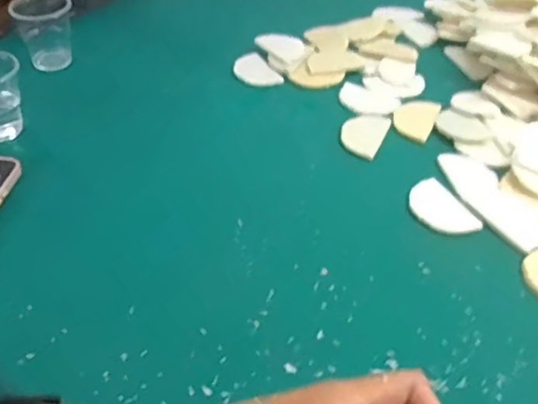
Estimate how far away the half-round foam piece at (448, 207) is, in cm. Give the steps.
Edge pixels: (419, 181), (473, 232)
True size ≈ 6.6 cm
Apparent size = √((473 - 419)² + (232 - 181)²) = 74 px
Focal length ≈ 620 px
Depth = focal length × true size / apparent size = 620 × 6.6 / 74 = 55.3 cm
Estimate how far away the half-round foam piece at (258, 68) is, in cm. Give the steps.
Edge pixels: (242, 55), (274, 86)
True size ≈ 5.3 cm
Apparent size = √((274 - 242)² + (86 - 55)²) = 45 px
Depth = focal length × true size / apparent size = 620 × 5.3 / 45 = 73.0 cm
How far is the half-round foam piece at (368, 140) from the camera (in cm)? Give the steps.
Edge pixels: (340, 130), (389, 130)
True size ≈ 5.1 cm
Apparent size = 389 - 340 = 49 px
Depth = focal length × true size / apparent size = 620 × 5.1 / 49 = 64.5 cm
